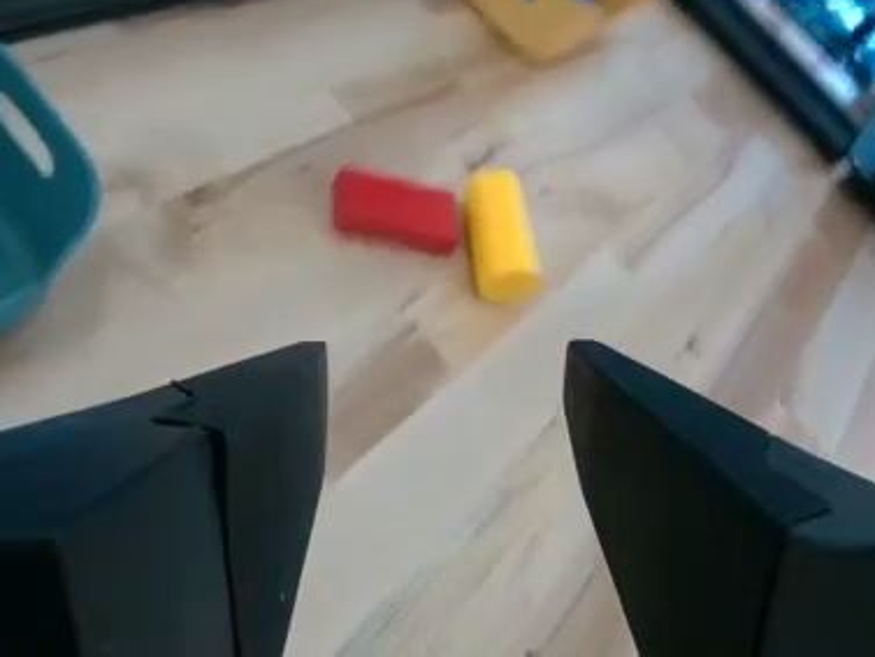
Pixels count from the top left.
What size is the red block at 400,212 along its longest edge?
Probably 6.3 centimeters.
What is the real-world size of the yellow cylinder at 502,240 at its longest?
About 6.8 centimeters, I think.
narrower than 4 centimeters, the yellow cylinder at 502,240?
Yes.
